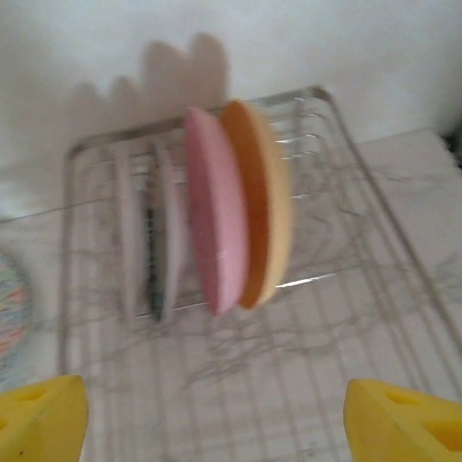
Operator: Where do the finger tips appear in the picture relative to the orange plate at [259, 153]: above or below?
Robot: Below.
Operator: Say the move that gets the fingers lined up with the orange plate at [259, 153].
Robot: Right 3.1 centimetres and up 1.0 centimetres.
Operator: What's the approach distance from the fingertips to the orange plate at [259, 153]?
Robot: 22.8 centimetres.
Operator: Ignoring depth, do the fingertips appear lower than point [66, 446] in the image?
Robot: No.
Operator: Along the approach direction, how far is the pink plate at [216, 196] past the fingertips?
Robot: 20.5 centimetres.
